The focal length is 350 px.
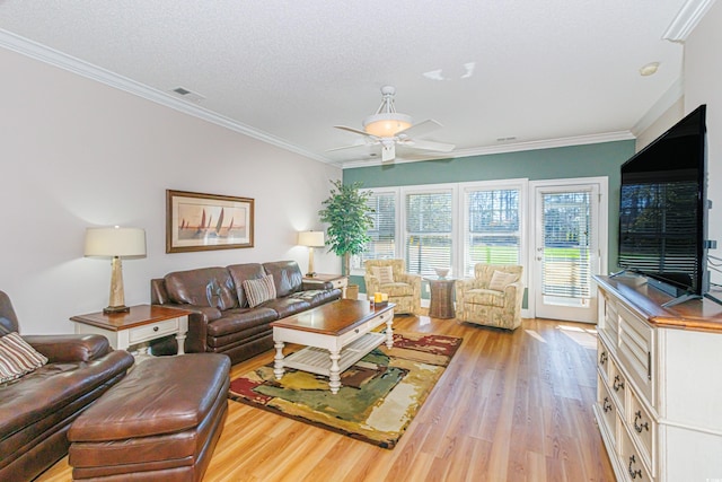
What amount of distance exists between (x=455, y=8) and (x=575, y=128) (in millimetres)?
3375

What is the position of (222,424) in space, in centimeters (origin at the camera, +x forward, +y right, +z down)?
(224, -89, 119)

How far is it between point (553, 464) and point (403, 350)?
1999mm

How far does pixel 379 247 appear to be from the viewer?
265 inches

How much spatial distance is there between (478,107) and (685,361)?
326 cm

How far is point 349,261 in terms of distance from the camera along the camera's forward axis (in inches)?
258

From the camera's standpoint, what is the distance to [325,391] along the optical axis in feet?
9.60

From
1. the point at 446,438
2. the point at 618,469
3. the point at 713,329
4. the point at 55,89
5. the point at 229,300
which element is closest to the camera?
the point at 713,329

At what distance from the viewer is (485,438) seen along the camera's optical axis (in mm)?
2291

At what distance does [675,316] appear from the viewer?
52.8 inches

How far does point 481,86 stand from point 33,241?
13.5 ft

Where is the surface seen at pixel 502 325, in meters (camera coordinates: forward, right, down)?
(4.70, 1.92, 1.15)

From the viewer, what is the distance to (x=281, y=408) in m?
2.65

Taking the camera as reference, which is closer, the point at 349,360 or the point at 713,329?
the point at 713,329

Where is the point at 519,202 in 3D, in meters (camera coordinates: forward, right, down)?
(5.49, 2.51, -0.61)

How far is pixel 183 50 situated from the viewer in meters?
2.71

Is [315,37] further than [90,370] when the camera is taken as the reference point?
Yes

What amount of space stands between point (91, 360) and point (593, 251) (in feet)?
19.3

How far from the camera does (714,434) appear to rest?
1.31 metres

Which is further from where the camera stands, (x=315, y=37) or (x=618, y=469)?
(x=315, y=37)

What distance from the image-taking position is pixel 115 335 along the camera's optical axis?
2658 mm

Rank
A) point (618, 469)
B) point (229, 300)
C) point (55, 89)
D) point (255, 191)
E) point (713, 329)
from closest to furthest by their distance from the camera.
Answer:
point (713, 329)
point (618, 469)
point (55, 89)
point (229, 300)
point (255, 191)

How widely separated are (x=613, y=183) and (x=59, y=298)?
6609 mm
